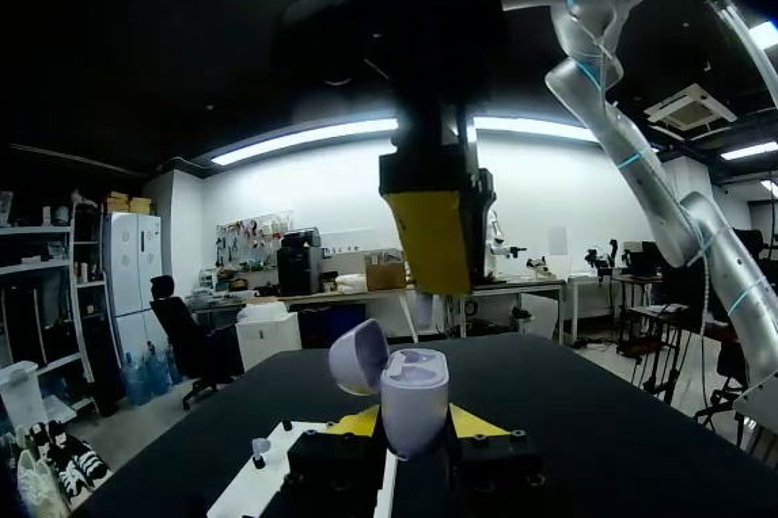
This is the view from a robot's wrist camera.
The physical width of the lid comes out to 0.02 metres.
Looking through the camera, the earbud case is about 0.10 metres away.
